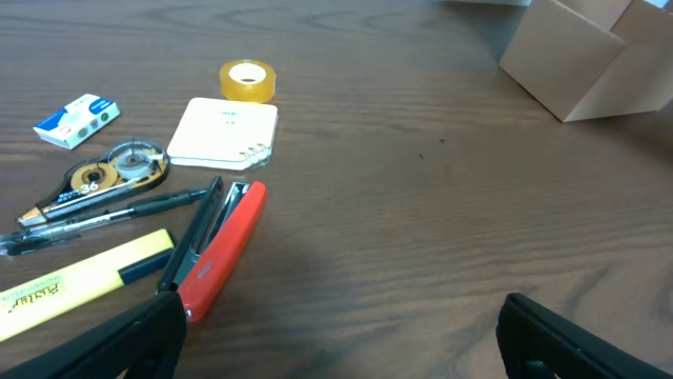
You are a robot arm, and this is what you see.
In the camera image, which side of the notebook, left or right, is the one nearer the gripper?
right
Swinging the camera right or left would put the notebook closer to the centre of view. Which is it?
left
